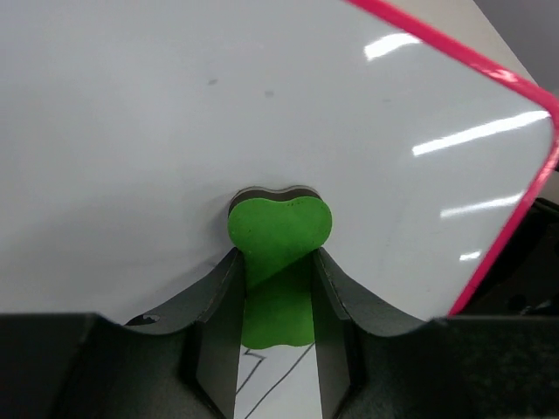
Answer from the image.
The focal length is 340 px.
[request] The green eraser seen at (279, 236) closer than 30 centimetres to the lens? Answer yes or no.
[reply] yes
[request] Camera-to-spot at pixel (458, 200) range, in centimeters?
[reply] about 15.4 centimetres
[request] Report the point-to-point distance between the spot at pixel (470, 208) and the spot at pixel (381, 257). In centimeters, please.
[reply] about 4.7 centimetres
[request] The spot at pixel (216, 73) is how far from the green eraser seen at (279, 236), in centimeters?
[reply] about 6.3 centimetres
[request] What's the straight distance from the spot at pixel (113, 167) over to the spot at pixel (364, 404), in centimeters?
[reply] about 11.2 centimetres
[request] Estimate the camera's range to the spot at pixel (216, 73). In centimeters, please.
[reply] about 11.8 centimetres
